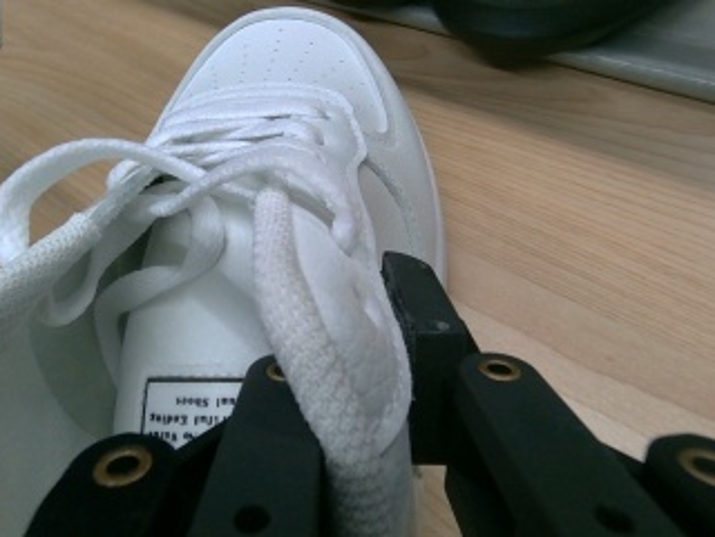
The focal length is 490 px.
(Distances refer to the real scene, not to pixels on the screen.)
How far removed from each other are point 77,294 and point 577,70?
0.222 metres

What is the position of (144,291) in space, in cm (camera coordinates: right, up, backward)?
(-4.7, -0.5, -10.3)

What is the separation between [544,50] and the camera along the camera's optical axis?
7.98 inches

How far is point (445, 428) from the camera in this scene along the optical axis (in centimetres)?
7.9

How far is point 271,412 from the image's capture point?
6.5 centimetres

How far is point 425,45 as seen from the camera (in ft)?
0.825

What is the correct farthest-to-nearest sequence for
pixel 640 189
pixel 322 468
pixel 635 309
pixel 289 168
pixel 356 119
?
pixel 640 189 → pixel 635 309 → pixel 356 119 → pixel 289 168 → pixel 322 468

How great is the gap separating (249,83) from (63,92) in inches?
9.06

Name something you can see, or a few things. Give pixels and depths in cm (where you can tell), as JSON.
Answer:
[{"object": "sneaker", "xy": [300, 90], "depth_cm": 13.9}, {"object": "loose lace", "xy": [293, 303]}]

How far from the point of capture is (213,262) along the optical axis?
10.8 centimetres

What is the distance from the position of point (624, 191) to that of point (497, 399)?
0.497 ft

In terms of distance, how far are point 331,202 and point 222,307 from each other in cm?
3.5

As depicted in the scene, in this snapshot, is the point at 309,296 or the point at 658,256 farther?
the point at 658,256

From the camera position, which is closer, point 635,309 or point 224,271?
point 224,271

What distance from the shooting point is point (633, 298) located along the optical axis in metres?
0.167

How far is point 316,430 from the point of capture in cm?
6.4

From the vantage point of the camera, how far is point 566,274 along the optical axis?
176 millimetres

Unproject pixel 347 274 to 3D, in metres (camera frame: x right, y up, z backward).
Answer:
(-0.002, -0.001, -0.083)
